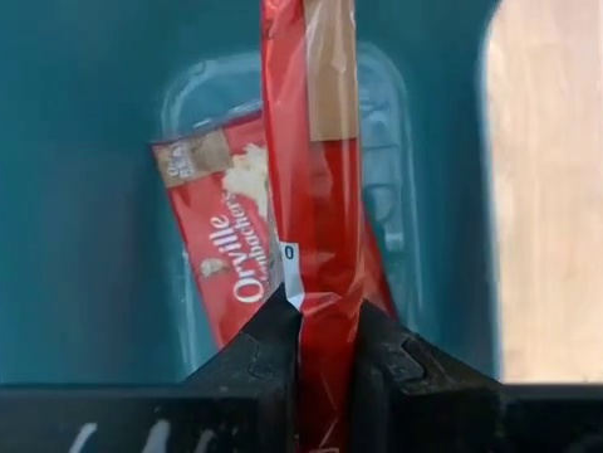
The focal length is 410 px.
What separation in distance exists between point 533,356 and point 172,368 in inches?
8.14

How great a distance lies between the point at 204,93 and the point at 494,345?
0.196 metres

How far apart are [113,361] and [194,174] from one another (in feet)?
0.346

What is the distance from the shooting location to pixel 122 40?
0.190 meters

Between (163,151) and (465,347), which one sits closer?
(465,347)

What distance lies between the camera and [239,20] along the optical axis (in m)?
0.212

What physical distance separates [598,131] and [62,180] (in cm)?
26.6

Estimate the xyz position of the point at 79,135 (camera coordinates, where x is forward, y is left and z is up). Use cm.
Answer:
(18.1, 10.2, 4.2)

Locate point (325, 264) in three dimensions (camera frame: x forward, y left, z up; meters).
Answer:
(0.072, -0.004, -0.007)

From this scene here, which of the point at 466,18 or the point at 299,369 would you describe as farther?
the point at 466,18

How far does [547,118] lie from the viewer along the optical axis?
0.223 m

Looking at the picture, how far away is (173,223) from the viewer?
241 millimetres

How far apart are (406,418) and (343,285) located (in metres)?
0.024

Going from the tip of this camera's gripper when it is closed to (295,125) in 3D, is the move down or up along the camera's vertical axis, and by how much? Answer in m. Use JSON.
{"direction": "up", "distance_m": 0.037}

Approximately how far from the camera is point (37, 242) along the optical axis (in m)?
0.154

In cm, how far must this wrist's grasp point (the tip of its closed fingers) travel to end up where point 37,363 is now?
11.8

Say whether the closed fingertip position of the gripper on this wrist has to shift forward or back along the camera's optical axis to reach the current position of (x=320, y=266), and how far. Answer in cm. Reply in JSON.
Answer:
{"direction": "back", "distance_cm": 3.7}

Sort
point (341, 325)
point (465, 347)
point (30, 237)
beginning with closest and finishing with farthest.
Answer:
point (341, 325) → point (30, 237) → point (465, 347)

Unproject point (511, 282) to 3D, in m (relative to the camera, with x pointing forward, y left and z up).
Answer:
(0.231, -0.117, -0.031)

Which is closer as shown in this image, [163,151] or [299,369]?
[299,369]

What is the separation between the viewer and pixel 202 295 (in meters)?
0.237

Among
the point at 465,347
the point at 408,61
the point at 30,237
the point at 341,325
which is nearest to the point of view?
the point at 341,325

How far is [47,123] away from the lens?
163 millimetres

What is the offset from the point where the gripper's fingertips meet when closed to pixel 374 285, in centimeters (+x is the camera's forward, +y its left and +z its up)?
(11.3, -3.5, -1.2)

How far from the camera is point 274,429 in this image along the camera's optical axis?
4.8 cm

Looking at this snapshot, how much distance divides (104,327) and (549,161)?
244 mm

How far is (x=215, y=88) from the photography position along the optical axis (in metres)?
0.236
